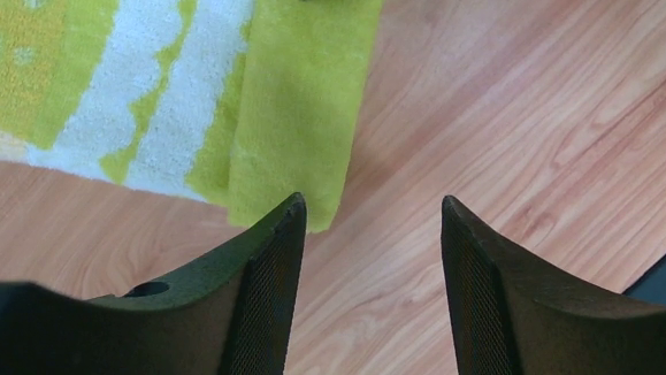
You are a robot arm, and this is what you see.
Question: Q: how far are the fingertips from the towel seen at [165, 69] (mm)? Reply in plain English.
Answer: The separation between the fingertips and the towel seen at [165, 69] measures 94mm.

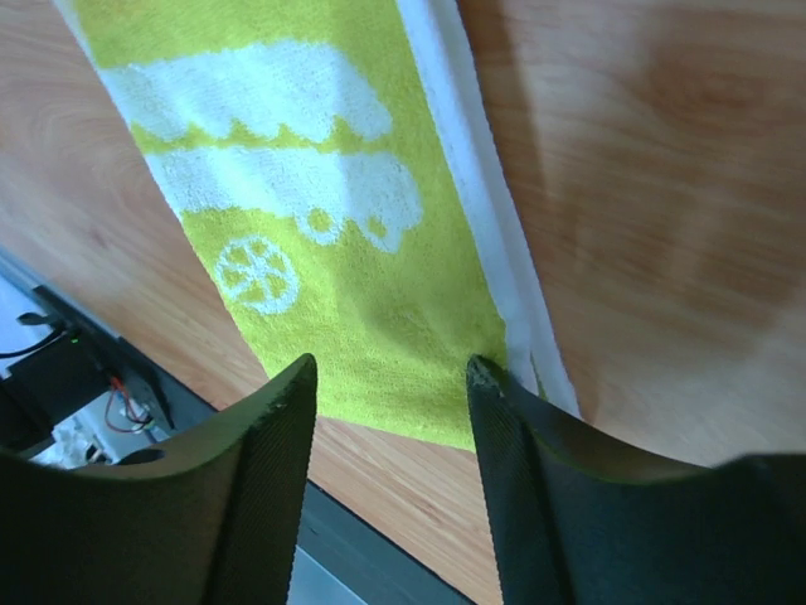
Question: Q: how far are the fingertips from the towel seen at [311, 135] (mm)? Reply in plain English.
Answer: The separation between the fingertips and the towel seen at [311, 135] measures 70mm.

